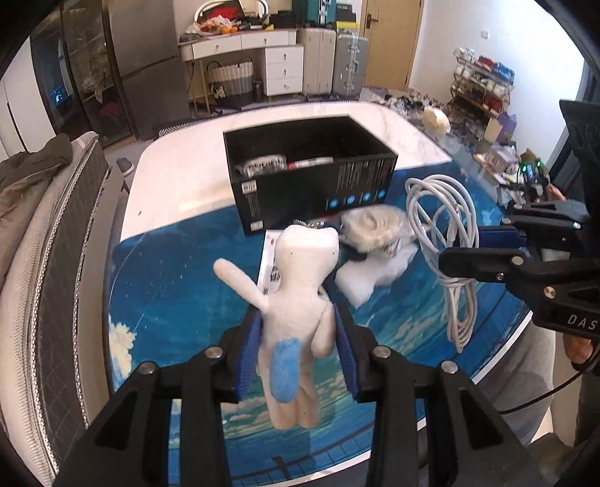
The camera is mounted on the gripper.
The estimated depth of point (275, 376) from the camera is 9 centimetres.
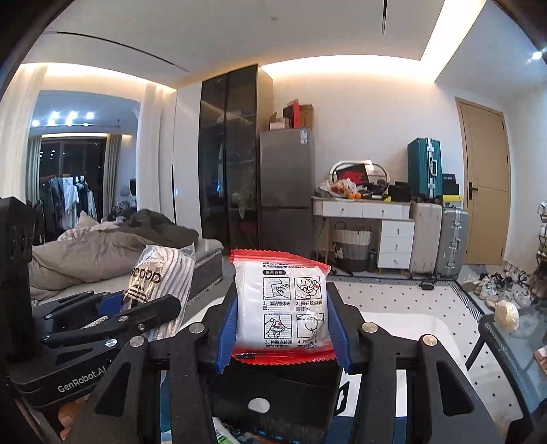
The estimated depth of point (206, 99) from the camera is 208 centimetres.
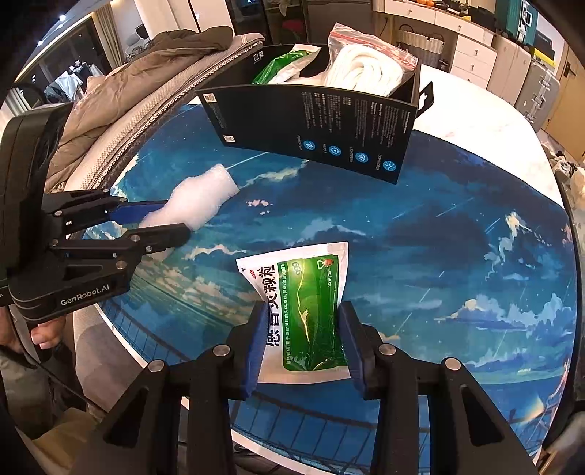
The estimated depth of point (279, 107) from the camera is 14 centimetres.
